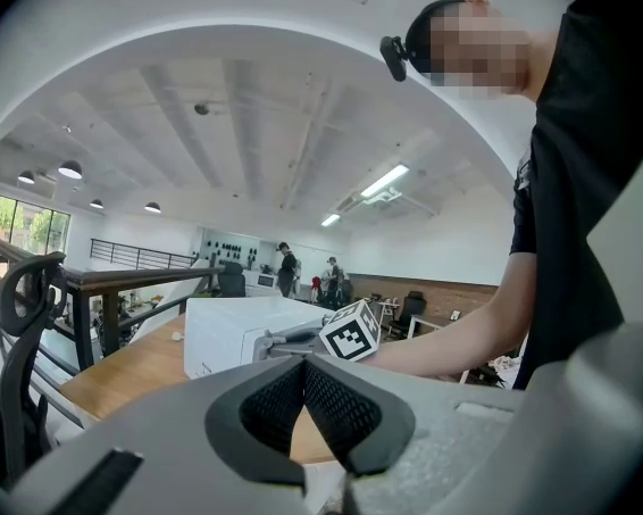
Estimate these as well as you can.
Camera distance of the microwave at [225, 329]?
31.6 cm
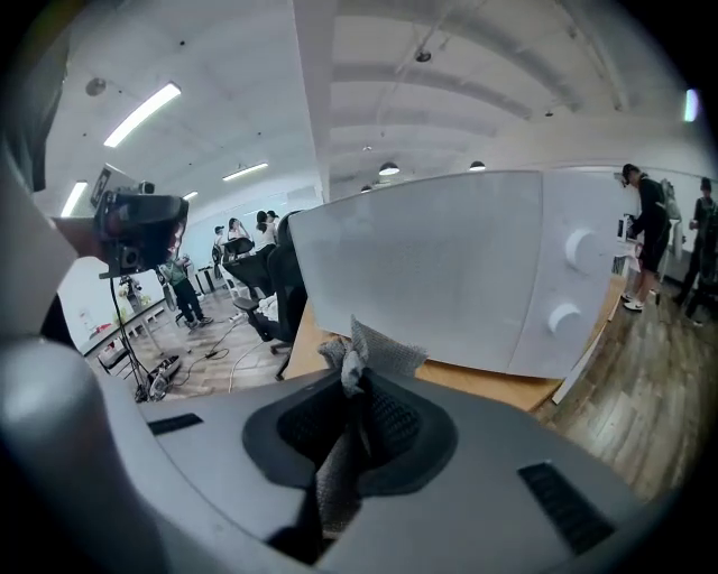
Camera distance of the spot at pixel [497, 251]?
14.8 cm
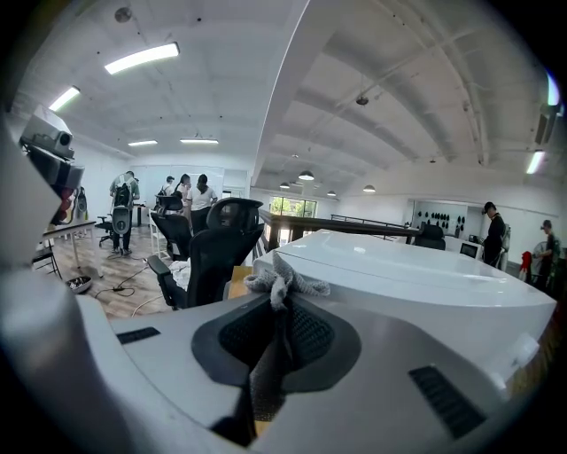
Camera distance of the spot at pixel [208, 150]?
426.7 cm
